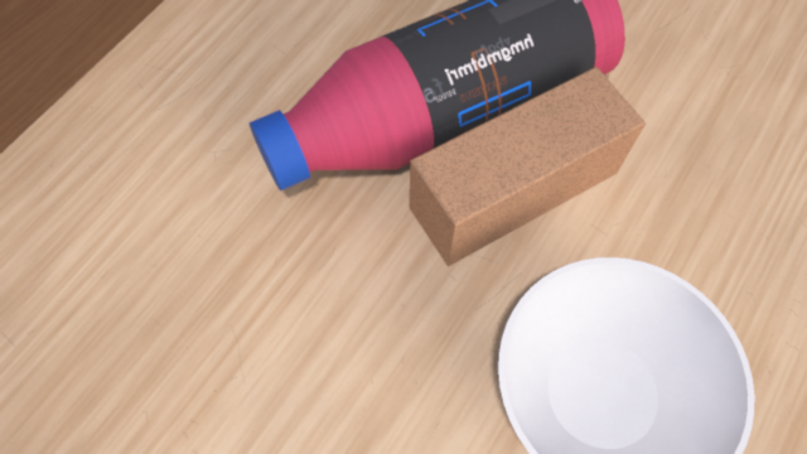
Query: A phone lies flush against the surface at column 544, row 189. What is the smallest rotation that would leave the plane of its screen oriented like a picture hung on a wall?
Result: 0°
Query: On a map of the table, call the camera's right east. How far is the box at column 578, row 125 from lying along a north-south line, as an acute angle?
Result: 59°
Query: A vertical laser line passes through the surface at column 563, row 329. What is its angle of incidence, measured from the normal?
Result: 46°
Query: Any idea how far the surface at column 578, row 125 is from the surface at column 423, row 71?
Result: 6.4 cm
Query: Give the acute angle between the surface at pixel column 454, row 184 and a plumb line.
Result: 90°
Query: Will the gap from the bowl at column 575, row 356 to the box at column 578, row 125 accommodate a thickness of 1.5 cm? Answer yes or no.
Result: Yes
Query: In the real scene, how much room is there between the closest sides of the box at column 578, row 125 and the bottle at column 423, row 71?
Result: 0.5 cm
